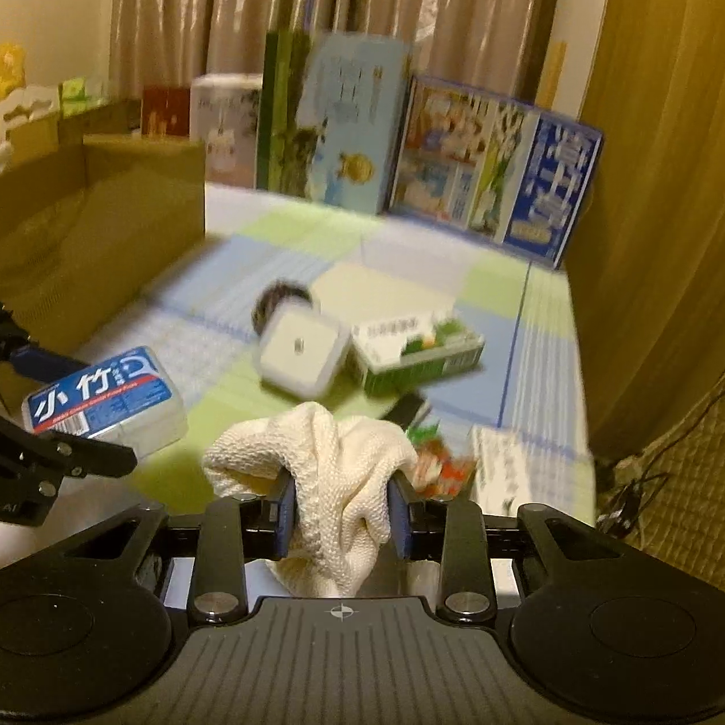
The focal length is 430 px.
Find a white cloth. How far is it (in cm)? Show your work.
Position in the image: (337, 467)
Edge pixels: (276, 415), (377, 556)
Span in the image = sqrt((377 - 276)**2 + (556 - 415)**2) = 173 px
Real span ~ 5.8 cm
Distance from the camera = focal length * real span / span in the image = 430 * 5.8 / 173 = 14.4 cm
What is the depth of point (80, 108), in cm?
109.8
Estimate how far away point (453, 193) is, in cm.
57.3
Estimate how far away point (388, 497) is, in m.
0.13
